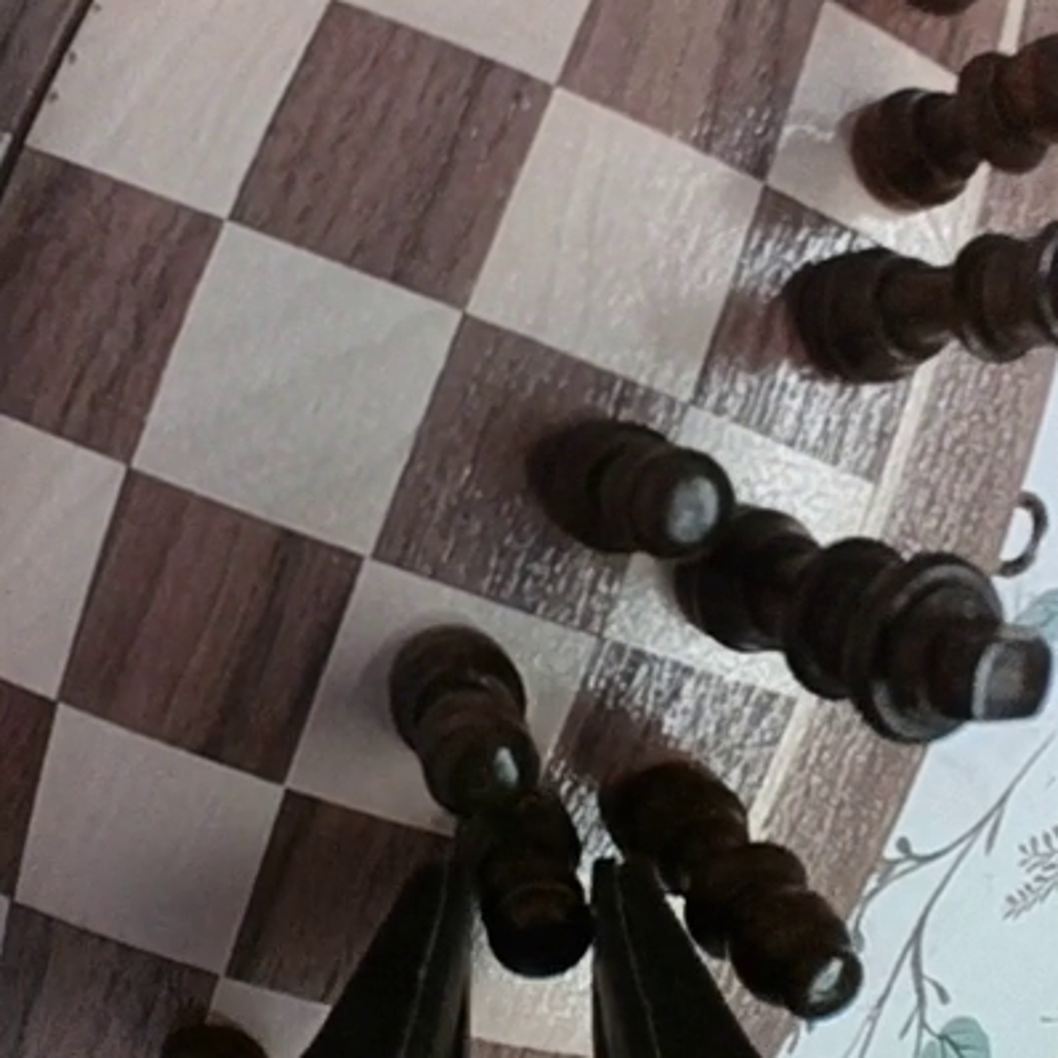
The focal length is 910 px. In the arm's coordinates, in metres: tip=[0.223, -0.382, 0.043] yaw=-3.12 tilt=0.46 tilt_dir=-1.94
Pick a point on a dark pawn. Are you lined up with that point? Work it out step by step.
Dark pawn: pixel (532, 873)
Going straight down, the gripper lands at: (532, 897)
Gap right in the image: about -0.001 m
Gap up in the image: about 0.006 m
Image right, in the arm's axes = (cos(yaw), sin(yaw)) = (cos(-3.12), sin(-3.12)) = (-1.000, -0.022)
Image up, in the arm's axes = (-sin(yaw), cos(yaw)) = (0.022, -1.000)
Move = gap right * image right + gap up * image up = -0.001 * (-1.000, -0.022) + 0.006 * (0.022, -1.000) = (0.001, -0.006) m
Goal = tip + move = (0.223, -0.382) + (0.001, -0.006) = (0.224, -0.388) m
Distance to move = sqrt(0.001^2 + (-0.006)^2) = 0.006 m
Lined up (within 0.02 m)? 0.006 < 0.02, so yes
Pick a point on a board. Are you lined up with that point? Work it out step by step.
Board: pixel (299, 373)
Going straight down, the gripper lands at: (532, 897)
Gap right in the image: about -0.024 m
Gap up in the image: about 0.059 m
Image right, in the arm's axes = (cos(yaw), sin(yaw)) = (cos(-3.12), sin(-3.12)) = (-1.000, -0.022)
Image up, in the arm's axes = (-sin(yaw), cos(yaw)) = (0.022, -1.000)
Move = gap right * image right + gap up * image up = -0.024 * (-1.000, -0.022) + 0.059 * (0.022, -1.000) = (0.025, -0.058) m
Goal = tip + move = (0.223, -0.382) + (0.025, -0.058) = (0.248, -0.440) m
Distance to move = sqrt(0.025^2 + (-0.058)^2) = 0.063 m
Lined up (within 0.02 m)? 0.063 >= 0.02, so no
